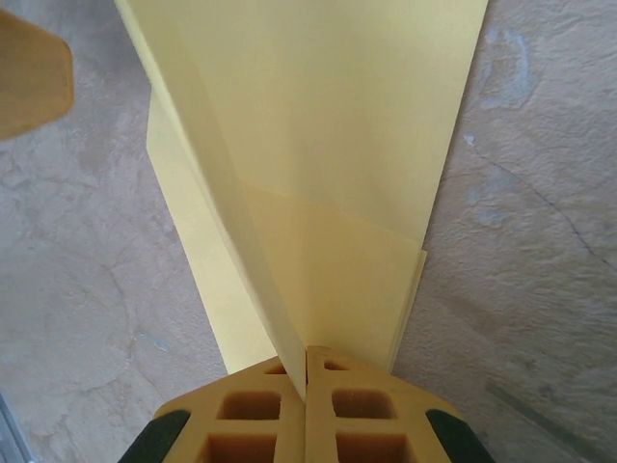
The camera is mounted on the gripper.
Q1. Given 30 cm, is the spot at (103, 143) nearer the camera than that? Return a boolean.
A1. true

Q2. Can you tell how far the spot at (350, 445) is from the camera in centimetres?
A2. 5.9 cm

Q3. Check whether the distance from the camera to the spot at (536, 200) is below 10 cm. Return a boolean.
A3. true

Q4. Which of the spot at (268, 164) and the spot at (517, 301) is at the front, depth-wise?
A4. the spot at (517, 301)

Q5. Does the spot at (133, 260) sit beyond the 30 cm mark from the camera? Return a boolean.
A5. false

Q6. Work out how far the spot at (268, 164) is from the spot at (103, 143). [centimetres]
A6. 8.6 cm

